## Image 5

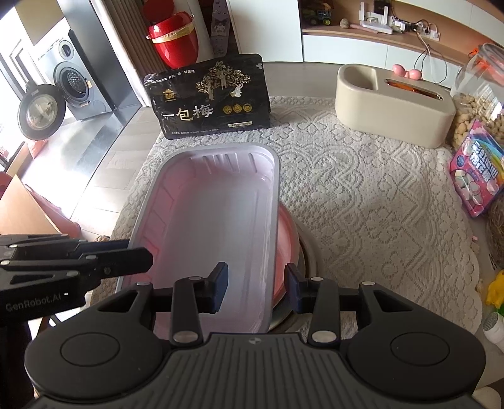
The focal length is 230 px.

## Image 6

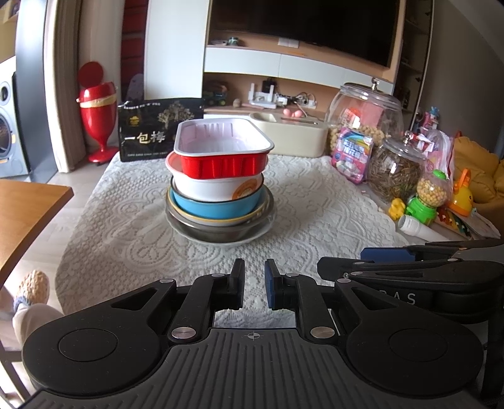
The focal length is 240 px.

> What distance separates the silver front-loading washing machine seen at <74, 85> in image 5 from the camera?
129.1 centimetres.
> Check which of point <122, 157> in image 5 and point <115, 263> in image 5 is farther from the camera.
Point <122, 157> in image 5.
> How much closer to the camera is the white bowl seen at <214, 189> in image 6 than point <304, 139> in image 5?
14.0 centimetres.
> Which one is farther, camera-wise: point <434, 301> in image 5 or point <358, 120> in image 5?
Point <358, 120> in image 5.
